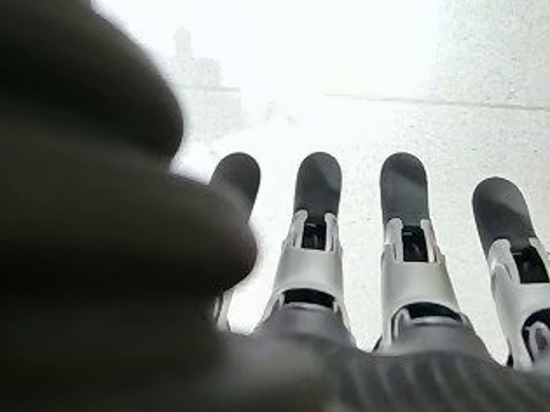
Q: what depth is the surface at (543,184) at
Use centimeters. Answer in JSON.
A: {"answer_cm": 59.2}
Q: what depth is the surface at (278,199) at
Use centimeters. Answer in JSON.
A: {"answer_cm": 61.4}
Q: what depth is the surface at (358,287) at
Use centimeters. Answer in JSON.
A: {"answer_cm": 66.0}
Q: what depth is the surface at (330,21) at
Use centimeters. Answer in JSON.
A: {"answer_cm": 52.7}
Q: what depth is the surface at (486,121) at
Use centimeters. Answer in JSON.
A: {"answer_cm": 56.4}
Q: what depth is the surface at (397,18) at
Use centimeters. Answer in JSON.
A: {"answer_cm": 52.2}
